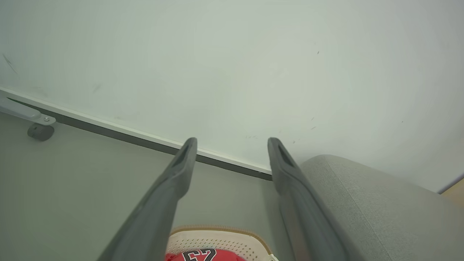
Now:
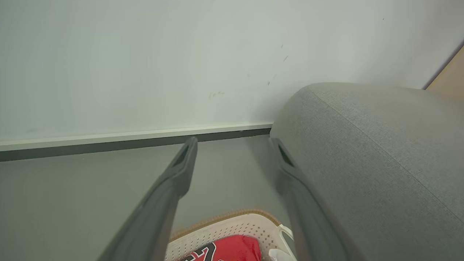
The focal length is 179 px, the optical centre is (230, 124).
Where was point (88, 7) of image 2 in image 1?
[196, 61]
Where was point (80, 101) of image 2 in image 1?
[160, 111]
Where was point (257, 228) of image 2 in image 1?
[252, 253]
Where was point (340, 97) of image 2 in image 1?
[346, 172]
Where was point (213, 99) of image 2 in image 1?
[247, 139]
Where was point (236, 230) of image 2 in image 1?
[234, 248]
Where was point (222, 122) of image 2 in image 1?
[247, 159]
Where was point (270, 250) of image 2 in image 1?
out of view
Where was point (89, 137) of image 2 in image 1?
[151, 136]
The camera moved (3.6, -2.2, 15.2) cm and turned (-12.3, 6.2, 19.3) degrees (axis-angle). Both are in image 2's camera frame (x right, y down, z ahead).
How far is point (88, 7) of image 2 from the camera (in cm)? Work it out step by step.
Same point in image 1: (196, 61)
Lens distortion: too large to triangulate
Depth ≈ 32.0 cm
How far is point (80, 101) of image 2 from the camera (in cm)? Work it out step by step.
Same point in image 1: (160, 111)
Lens distortion: too large to triangulate
Depth ≈ 42.6 cm
